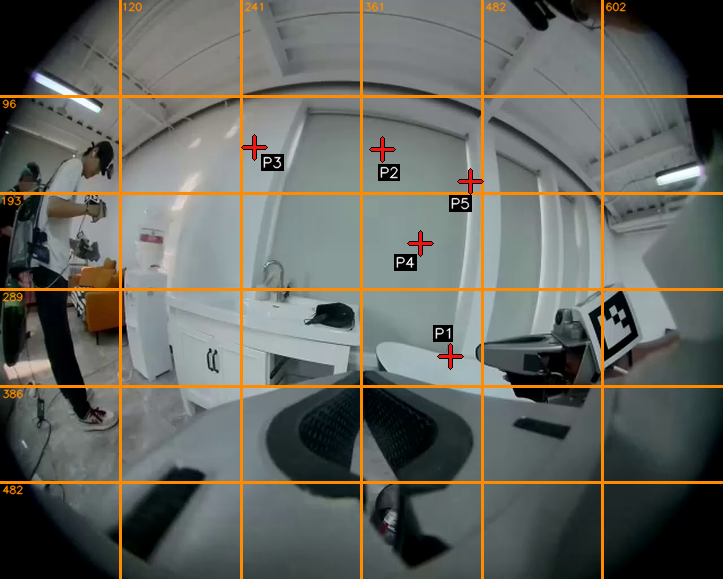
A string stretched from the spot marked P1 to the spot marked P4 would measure 86.9 cm.
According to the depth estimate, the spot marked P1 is 107.0 cm from the camera.
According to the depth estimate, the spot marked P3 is 105.8 cm from the camera.
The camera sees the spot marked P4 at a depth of 127.4 cm.
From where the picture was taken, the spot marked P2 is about 124.7 cm away.
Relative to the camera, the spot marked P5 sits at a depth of 125.0 cm.
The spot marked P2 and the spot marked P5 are 84.4 cm apart.
